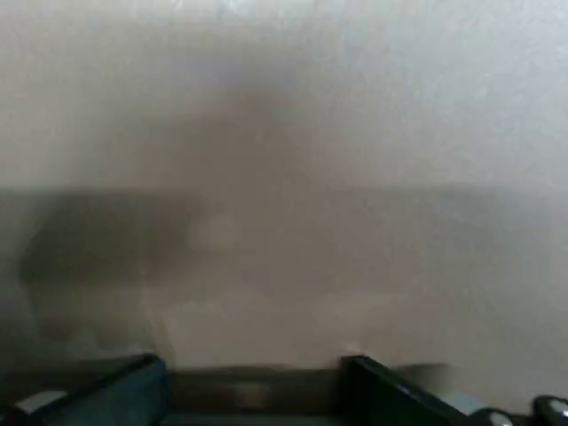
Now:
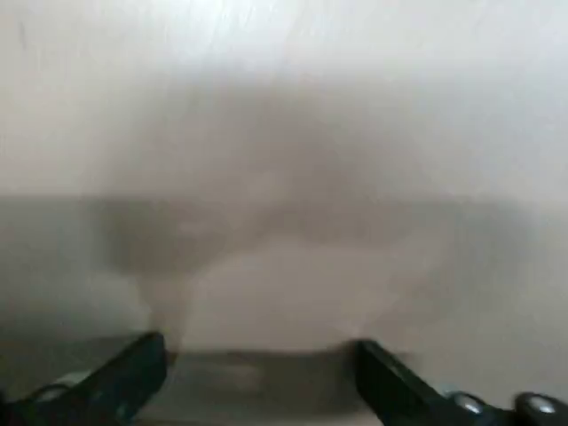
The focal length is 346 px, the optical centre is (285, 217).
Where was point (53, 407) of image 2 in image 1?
on the gripper
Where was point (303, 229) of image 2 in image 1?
[338, 200]
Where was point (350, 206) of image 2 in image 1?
[390, 171]
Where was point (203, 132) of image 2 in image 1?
[222, 89]
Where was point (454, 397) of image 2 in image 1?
on the gripper
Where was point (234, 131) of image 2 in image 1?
[259, 87]
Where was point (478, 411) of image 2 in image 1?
on the gripper
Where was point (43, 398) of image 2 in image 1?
on the gripper
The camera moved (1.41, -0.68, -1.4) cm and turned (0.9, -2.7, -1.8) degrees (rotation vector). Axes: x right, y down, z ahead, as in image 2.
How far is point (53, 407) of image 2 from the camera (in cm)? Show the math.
Same point in image 1: it moves with the camera, so can't triangulate
Estimated depth: about 8.6 cm
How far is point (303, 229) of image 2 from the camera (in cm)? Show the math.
Same point in image 1: (338, 200)
Lens distortion: small
Corrected for the turn = (338, 200) rotated by (-0.9, 2.7, 1.8) degrees = (355, 207)
Shift in x = 355 - 303 = 52 px
Pixels from centre = 355 - 285 = 70 px
Depth = (focal length * move right - pixels from centre * move ahead) / shift = (346 * 1.41 - 70 * (-1.4)) / 52 = (487.86 - (-98)) / 52 = 585.86 / 52 = 11.3 cm
